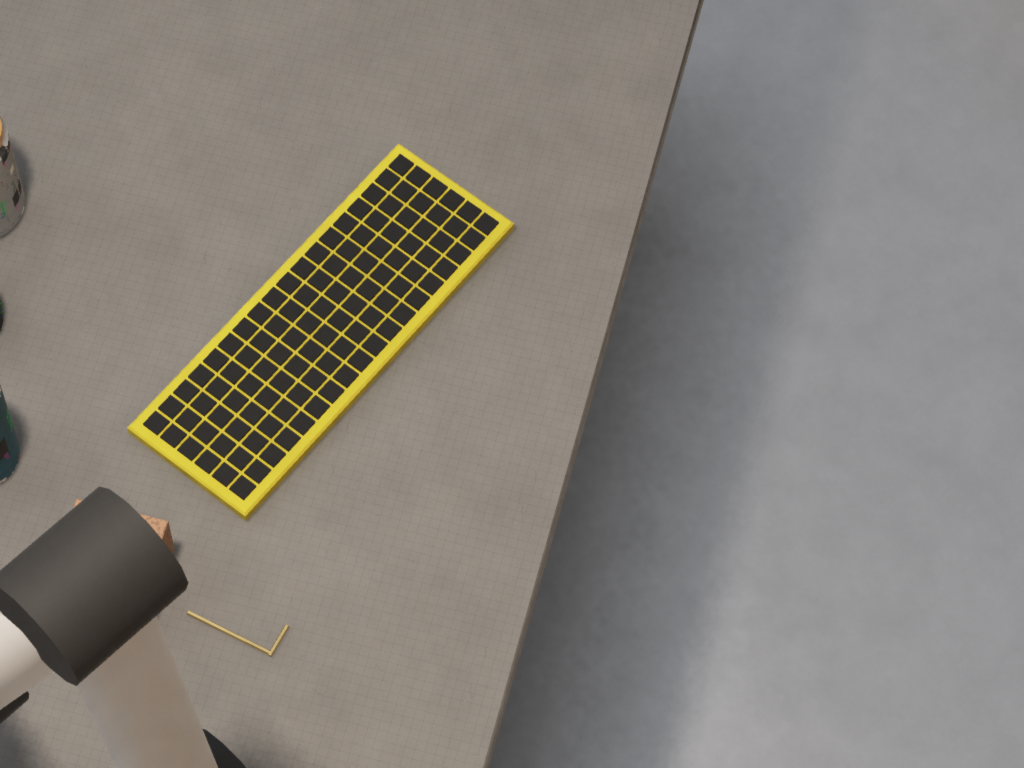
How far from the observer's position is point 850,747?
2.942 metres

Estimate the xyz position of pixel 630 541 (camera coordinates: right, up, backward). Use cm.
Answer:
(12.6, -16.7, -304.3)

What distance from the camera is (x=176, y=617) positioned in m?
2.335

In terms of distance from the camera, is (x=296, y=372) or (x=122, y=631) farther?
(x=296, y=372)

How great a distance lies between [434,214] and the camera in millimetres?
2491

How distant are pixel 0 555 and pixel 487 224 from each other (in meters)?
0.504

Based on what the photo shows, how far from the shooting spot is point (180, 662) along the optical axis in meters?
2.317

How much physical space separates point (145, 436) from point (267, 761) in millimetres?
301

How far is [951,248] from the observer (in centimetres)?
321.1

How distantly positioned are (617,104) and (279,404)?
425mm

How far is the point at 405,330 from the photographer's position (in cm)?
244.2

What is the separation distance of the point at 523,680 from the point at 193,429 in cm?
69.1

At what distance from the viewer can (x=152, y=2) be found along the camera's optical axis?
2607 mm

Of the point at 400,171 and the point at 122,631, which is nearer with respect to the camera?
the point at 122,631

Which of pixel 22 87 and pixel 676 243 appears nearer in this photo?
pixel 22 87

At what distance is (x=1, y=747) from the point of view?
7.487 ft

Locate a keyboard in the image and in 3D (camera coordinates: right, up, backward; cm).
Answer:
(320,331), at (-16.3, 4.5, -243.7)

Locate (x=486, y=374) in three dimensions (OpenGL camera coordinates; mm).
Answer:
(-22, 8, -2440)
